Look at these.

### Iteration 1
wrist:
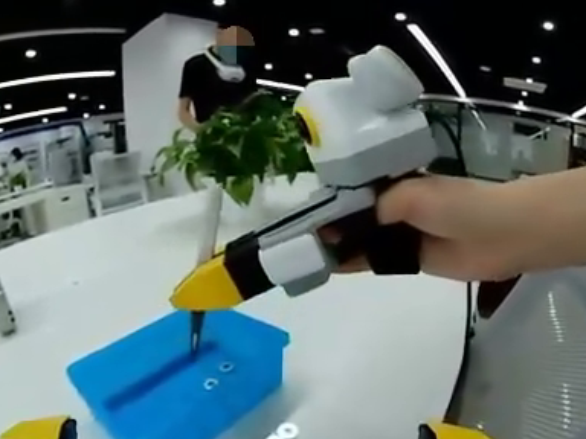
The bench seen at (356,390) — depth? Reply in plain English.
Roughly 26.2cm.

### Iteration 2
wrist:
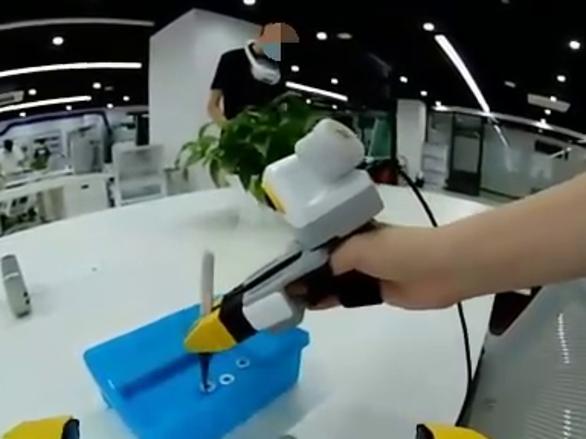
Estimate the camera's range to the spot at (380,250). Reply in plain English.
Approximately 20.0cm.

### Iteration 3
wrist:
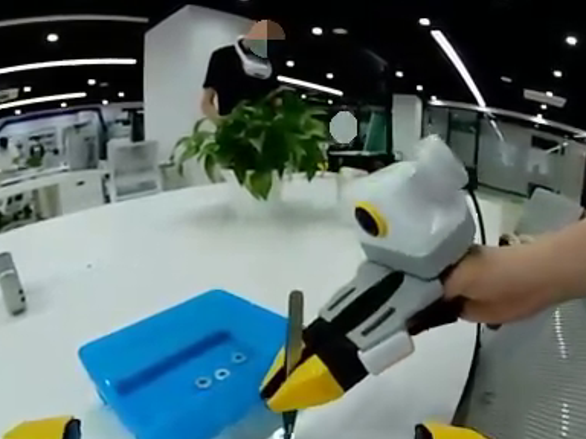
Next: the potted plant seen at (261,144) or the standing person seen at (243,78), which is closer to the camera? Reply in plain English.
The potted plant is the nearer one.

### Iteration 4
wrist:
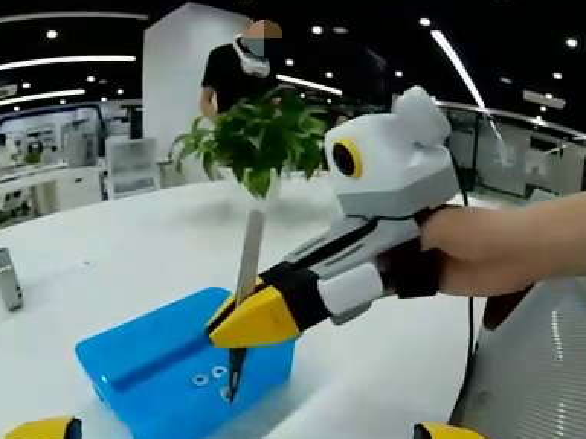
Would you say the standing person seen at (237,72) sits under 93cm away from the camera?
No
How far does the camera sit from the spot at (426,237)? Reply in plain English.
It's roughly 17.8cm from the lens.
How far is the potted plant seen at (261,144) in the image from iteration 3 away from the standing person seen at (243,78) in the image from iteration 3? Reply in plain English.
Looks like 96.4cm.
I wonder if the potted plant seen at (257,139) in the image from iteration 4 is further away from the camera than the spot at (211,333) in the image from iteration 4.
Yes
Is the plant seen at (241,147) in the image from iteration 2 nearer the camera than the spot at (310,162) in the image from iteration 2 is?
No
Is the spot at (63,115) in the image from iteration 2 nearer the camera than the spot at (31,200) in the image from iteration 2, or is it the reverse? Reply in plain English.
The spot at (31,200) in the image from iteration 2 is in front.
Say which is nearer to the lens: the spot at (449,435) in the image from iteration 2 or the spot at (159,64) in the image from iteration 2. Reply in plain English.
Pretty sure it's the spot at (449,435) in the image from iteration 2.
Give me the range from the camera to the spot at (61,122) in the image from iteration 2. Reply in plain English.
The spot at (61,122) in the image from iteration 2 sits about 454.3cm away.
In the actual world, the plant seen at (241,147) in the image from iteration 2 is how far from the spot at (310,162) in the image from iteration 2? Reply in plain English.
Close to 56.5cm.
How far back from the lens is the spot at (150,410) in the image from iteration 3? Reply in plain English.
Its depth is about 21.2cm.
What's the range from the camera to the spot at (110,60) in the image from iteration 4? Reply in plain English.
Depth: 397.1cm.
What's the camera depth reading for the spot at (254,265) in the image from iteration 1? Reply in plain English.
That's 16.8cm.
